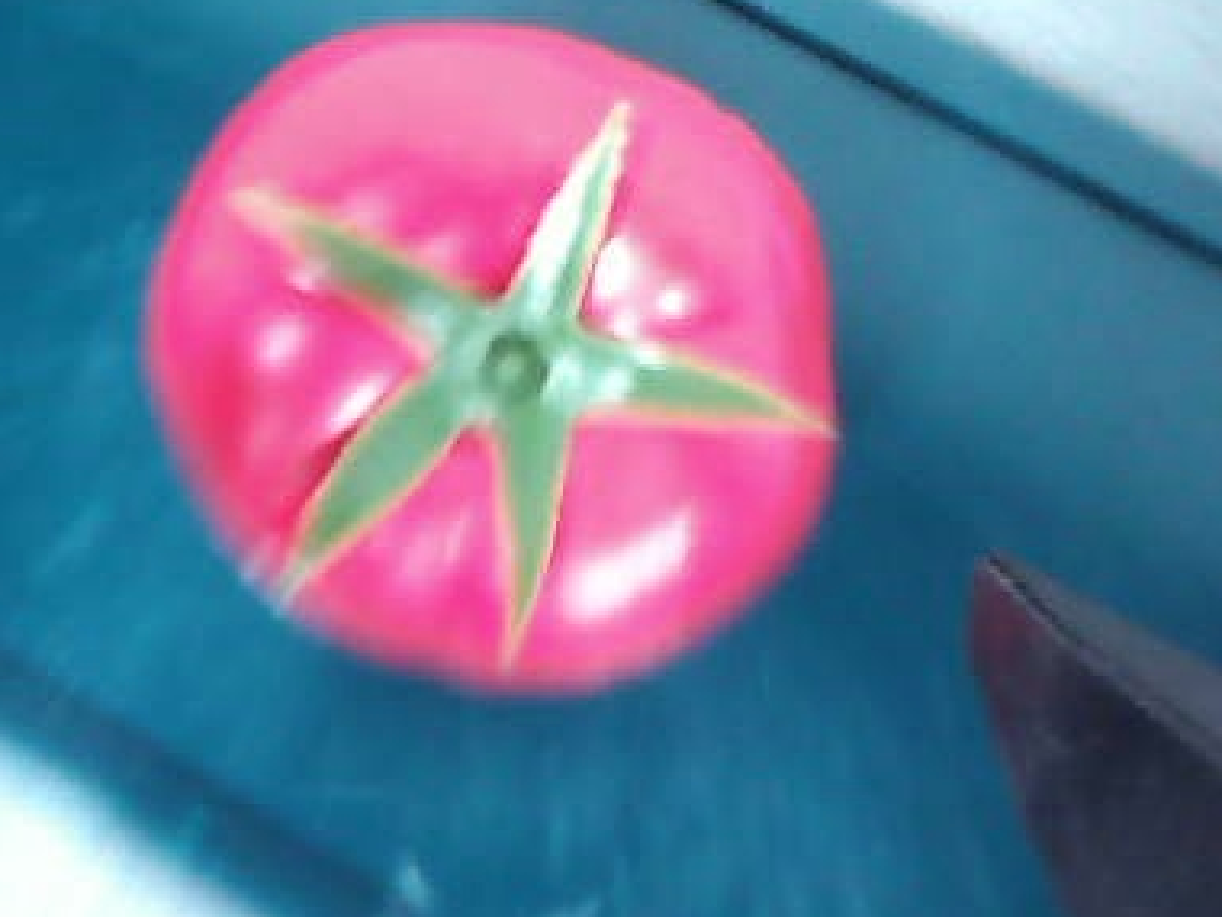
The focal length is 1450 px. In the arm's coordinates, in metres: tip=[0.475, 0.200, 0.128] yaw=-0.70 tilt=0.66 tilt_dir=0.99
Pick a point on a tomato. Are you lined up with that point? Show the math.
Tomato: pixel (490, 355)
Spot straight below the gripper: (465, 621)
Gap right in the picture ≈ 0.003 m
Gap up in the picture ≈ 0.026 m
Picture right, in the arm's axes = (cos(yaw), sin(yaw)) = (cos(-0.70), sin(-0.70)) = (0.765, -0.644)
Picture up, in the arm's axes = (-sin(yaw), cos(yaw)) = (0.644, 0.765)
Move = gap right × picture right + gap up × picture up = 0.003 × (0.765, -0.644) + 0.026 × (0.644, 0.765) = (0.019, 0.018) m
New position = tip + move = (0.475, 0.200) + (0.019, 0.018) = (0.494, 0.218) m
Distance to move = √(0.019² + 0.018²) = 0.026 m
Lined up (within 0.02 m)? 0.026 ≥ 0.02, so no
